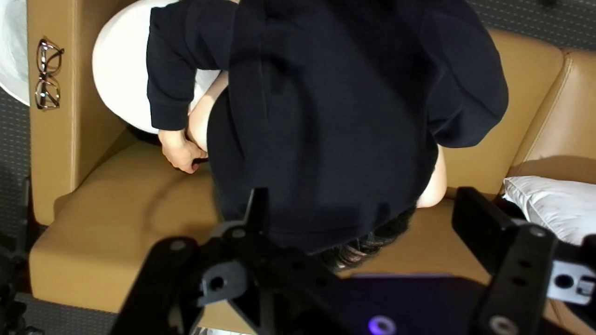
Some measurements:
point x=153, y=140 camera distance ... 1034 millimetres.
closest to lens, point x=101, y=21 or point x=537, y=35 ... Point x=101, y=21.
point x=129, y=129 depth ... 972 millimetres.
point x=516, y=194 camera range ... 1020 millimetres.
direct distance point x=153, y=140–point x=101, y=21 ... 378 millimetres.
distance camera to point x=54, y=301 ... 709 millimetres.
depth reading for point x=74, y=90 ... 717 millimetres.
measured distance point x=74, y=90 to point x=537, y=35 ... 1583 millimetres.
